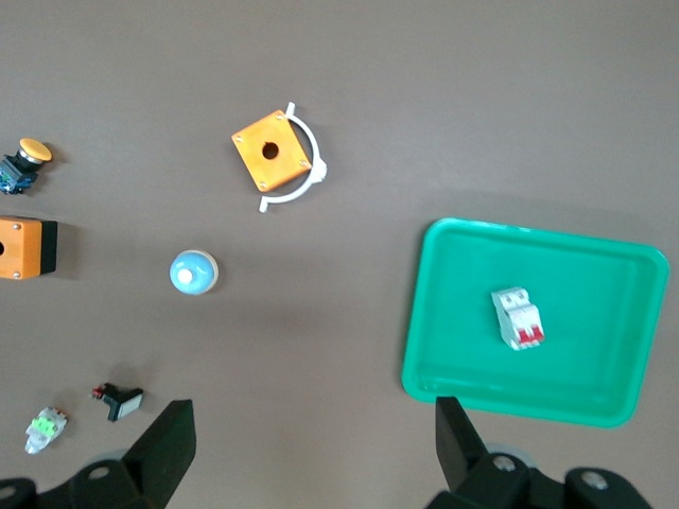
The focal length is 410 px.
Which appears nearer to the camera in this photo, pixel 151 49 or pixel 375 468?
pixel 151 49

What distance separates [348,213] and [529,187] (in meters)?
0.253

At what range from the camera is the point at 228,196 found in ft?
1.907

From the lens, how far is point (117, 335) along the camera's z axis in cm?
61.4

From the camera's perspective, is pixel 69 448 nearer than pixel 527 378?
No

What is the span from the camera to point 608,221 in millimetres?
567

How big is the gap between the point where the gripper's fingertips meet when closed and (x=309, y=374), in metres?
0.465

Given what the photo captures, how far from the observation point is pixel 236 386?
619 millimetres

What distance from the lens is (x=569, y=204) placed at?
0.566 metres

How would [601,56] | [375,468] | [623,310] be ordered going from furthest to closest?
[375,468] → [623,310] → [601,56]

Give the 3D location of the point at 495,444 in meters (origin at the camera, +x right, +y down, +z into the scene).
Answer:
(0.232, 0.284, 0.614)

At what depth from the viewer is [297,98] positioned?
560 mm

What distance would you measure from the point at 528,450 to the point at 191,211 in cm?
61.3

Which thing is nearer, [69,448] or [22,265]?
[22,265]

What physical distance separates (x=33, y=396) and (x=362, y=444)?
20.29 inches

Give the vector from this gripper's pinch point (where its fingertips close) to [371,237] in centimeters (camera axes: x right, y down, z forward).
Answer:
(5.3, -8.7, 41.8)

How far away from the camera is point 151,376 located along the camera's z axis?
621 millimetres

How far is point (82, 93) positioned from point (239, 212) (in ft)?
0.900

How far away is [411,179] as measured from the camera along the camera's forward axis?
569 millimetres

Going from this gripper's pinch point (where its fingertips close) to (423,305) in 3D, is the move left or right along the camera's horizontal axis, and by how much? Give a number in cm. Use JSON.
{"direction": "right", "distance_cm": 12.3}

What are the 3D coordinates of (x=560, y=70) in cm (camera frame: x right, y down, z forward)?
(29.2, -24.8, 54.3)

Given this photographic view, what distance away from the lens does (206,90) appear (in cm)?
56.3

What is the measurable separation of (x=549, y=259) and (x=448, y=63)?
11.97 inches

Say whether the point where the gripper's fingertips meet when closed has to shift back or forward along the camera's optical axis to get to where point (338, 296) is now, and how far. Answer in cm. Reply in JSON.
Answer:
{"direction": "forward", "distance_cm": 43.1}

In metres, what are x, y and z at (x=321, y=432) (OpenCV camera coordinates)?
(-0.031, 0.268, 0.623)

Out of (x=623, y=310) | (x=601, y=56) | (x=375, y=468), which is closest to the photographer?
(x=601, y=56)

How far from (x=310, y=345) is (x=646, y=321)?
0.467 m
